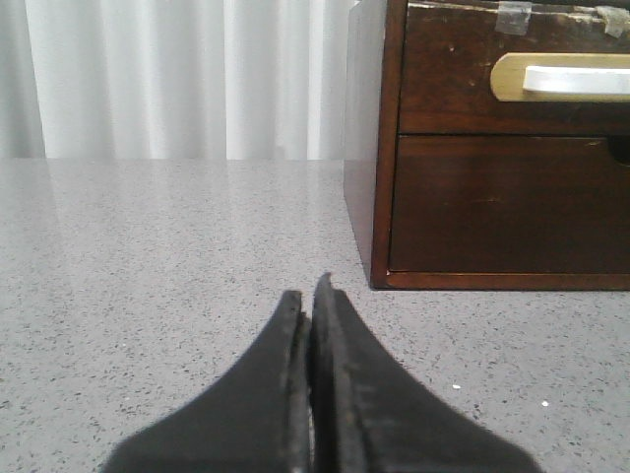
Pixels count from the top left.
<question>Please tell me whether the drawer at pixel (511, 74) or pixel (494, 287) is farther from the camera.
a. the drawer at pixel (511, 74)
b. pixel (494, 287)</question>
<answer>b.</answer>
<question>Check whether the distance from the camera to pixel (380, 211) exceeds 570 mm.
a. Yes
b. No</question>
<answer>b.</answer>
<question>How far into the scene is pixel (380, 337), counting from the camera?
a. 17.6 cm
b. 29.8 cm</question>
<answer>b.</answer>
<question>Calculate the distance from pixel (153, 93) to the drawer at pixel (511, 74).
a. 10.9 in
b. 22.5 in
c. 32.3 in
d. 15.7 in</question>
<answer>b.</answer>
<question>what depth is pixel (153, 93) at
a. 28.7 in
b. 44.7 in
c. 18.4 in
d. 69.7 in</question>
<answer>a.</answer>
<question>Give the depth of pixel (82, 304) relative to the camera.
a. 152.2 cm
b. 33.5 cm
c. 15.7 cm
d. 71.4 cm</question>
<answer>b.</answer>
